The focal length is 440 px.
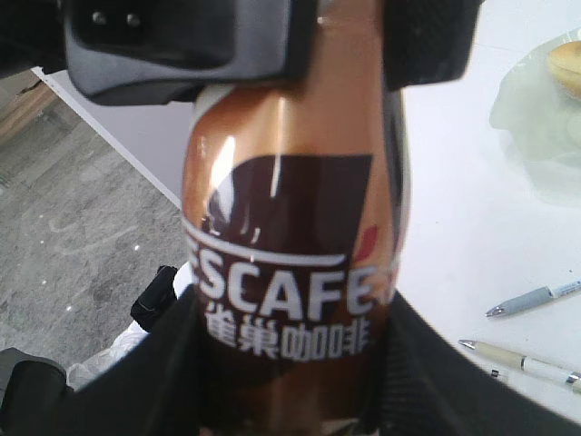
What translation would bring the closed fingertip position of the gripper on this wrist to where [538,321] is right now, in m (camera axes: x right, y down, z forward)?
(0.209, 0.076, 0.258)

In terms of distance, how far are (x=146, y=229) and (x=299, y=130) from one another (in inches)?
117.98

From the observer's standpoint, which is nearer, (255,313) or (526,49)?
(255,313)

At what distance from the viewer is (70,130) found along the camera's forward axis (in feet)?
16.461

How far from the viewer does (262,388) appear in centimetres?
8.7

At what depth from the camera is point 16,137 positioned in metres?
5.384

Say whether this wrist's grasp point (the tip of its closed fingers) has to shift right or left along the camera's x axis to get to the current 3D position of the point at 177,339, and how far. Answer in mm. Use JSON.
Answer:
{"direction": "left", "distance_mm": 21}

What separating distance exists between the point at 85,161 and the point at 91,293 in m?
2.192

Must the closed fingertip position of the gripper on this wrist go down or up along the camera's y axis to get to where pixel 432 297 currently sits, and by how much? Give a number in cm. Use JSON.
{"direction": "down", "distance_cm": 7.1}

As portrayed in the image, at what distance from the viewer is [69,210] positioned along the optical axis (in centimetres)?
391.0

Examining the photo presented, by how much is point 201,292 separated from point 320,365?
0.092ft

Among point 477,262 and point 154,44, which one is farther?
point 477,262

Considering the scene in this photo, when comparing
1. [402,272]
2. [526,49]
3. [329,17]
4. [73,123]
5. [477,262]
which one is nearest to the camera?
[329,17]

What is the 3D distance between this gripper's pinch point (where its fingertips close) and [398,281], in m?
0.384

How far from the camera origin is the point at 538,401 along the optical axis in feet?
1.120

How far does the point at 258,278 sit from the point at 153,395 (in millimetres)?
25

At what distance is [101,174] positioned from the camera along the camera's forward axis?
404.0 cm

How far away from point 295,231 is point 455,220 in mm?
452

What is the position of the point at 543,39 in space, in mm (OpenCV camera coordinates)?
(339, -218, 607)

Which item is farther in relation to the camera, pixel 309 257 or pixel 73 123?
pixel 73 123

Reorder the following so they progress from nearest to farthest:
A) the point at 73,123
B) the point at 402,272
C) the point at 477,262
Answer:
the point at 477,262, the point at 402,272, the point at 73,123

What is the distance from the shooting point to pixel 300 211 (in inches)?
3.08

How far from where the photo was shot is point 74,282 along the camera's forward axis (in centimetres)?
296.8

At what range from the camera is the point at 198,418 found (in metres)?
0.091

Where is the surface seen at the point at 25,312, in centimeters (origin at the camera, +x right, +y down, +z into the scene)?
(-182.9, 77.2, 308.5)

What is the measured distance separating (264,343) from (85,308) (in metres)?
2.924

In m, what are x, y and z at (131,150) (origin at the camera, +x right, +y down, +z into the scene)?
(-0.393, -0.123, 1.092)
